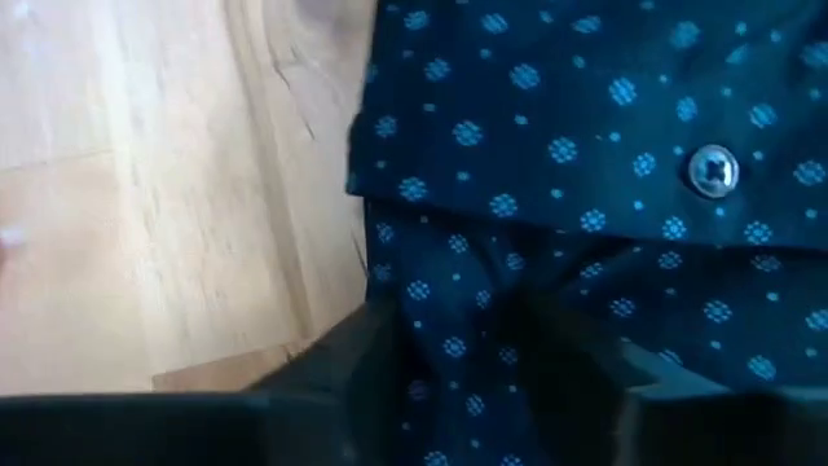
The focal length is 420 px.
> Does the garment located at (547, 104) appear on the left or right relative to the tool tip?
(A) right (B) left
(A) right
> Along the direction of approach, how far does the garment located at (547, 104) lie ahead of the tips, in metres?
0.010 metres
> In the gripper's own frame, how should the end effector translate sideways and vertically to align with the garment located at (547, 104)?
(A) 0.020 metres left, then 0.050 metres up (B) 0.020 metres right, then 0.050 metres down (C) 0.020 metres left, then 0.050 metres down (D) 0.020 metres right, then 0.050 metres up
(D) 0.020 metres right, then 0.050 metres up
